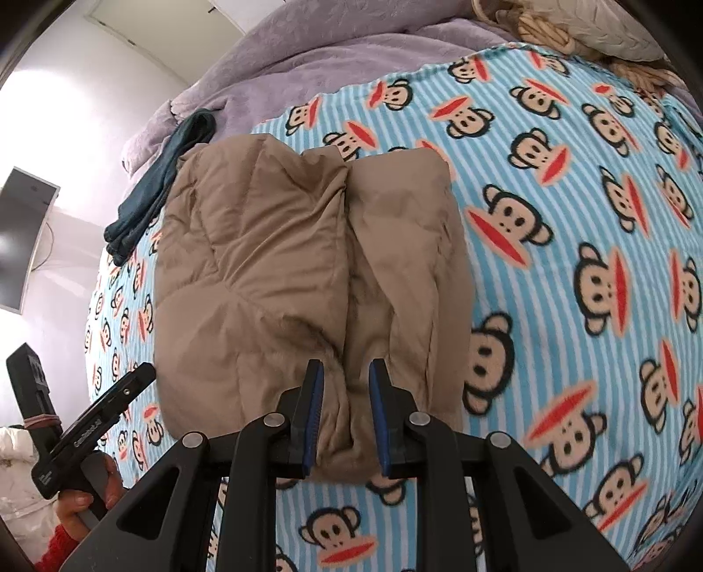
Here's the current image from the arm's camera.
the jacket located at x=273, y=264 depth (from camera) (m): 0.19
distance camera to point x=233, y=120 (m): 0.48
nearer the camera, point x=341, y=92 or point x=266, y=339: point x=266, y=339
